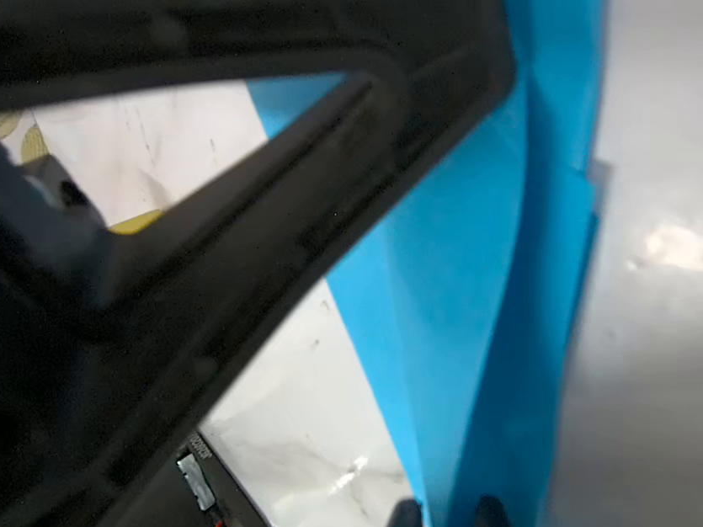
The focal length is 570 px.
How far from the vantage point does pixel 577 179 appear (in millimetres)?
60

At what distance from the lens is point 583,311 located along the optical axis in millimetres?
70

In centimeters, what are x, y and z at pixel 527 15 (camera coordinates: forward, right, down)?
(5.6, 1.9, -2.5)

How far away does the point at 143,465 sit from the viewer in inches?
2.68

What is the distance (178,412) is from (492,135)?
0.152ft

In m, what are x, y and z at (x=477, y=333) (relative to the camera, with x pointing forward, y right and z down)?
(0.083, 0.019, 0.010)

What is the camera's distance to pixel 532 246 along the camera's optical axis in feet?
0.228

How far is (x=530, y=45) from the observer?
0.058 m

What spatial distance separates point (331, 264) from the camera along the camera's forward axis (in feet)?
0.216

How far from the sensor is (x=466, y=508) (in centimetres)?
9.9

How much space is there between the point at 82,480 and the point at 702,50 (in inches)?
2.83

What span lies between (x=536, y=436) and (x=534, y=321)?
0.067ft

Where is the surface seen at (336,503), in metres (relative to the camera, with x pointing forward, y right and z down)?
(0.202, -0.003, 0.075)

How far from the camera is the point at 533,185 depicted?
0.214 ft

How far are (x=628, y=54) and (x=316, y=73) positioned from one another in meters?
0.030

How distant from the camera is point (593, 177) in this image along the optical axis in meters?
0.060

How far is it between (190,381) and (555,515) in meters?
0.064
